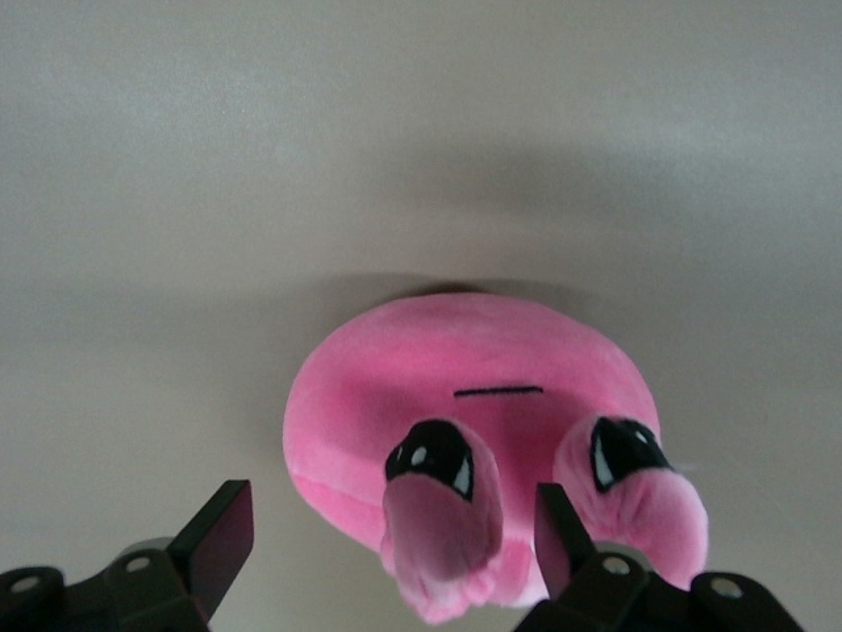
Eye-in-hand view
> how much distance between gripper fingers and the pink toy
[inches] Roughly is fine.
2
